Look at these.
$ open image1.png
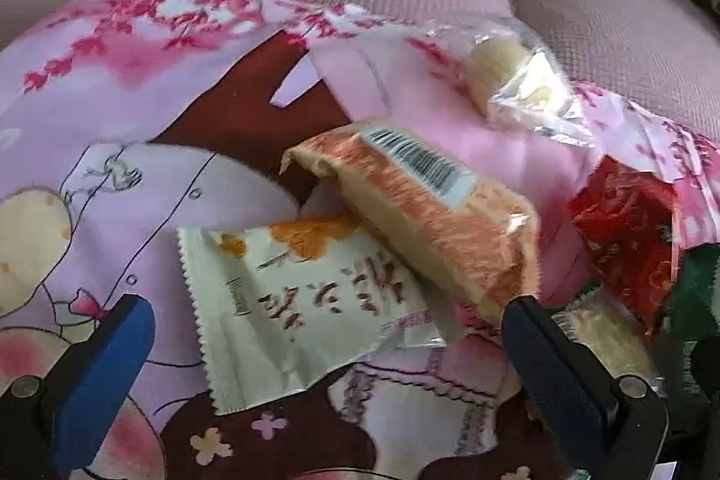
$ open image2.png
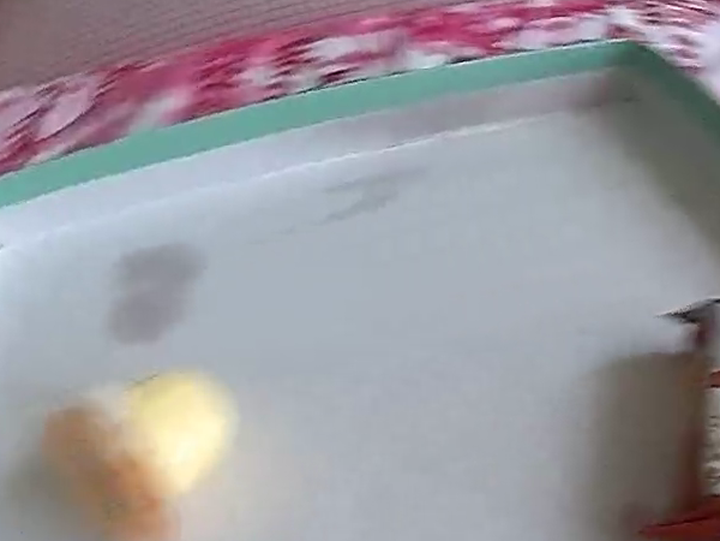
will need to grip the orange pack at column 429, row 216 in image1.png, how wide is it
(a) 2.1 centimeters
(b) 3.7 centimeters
b

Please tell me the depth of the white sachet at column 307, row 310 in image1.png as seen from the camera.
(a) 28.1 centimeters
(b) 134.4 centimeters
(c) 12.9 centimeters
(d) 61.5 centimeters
c

